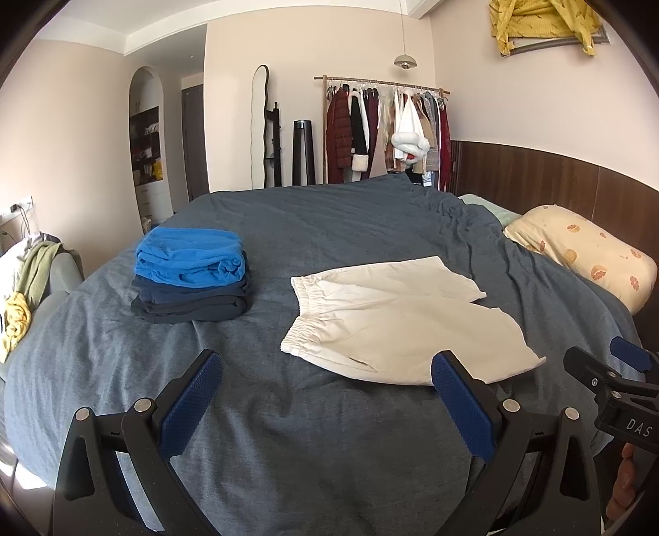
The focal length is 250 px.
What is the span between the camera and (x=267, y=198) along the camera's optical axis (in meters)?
1.317

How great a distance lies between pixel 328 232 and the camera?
825mm

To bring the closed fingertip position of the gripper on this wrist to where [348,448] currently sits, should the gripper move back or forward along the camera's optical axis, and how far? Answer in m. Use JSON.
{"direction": "forward", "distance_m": 0.083}

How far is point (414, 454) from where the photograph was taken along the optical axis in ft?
0.668

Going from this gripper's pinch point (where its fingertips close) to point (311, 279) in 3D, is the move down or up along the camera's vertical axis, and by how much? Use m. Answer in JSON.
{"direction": "up", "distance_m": 0.037}

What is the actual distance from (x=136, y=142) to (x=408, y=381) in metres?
4.284

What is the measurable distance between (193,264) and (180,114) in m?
3.724

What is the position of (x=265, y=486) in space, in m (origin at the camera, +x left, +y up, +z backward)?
(0.054, -0.182, -0.165)

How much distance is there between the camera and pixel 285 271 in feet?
1.938

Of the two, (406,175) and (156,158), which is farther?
(156,158)

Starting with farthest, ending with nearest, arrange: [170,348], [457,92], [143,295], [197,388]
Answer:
[457,92] > [143,295] > [170,348] > [197,388]

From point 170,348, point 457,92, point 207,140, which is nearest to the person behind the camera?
point 170,348

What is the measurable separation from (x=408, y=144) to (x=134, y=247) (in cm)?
165.4

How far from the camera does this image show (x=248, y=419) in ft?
0.739

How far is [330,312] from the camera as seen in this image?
42.7 cm

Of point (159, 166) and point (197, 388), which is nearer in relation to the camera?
point (197, 388)

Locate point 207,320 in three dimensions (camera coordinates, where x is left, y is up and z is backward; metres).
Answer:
(0.218, -0.072, -0.426)

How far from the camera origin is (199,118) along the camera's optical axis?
2703 millimetres

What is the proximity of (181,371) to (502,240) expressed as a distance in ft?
3.183

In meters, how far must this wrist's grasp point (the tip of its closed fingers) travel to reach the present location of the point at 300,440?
0.157

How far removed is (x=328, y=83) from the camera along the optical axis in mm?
1445

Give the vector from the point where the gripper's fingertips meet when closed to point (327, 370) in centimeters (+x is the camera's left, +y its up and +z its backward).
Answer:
(-0.2, -8.4, -18.9)

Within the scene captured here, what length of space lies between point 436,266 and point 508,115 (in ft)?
3.941

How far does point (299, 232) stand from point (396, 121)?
47.55 inches

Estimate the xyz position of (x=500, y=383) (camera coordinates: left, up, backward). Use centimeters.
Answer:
(-24.2, -14.2, -26.9)

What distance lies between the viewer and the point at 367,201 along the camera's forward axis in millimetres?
1217
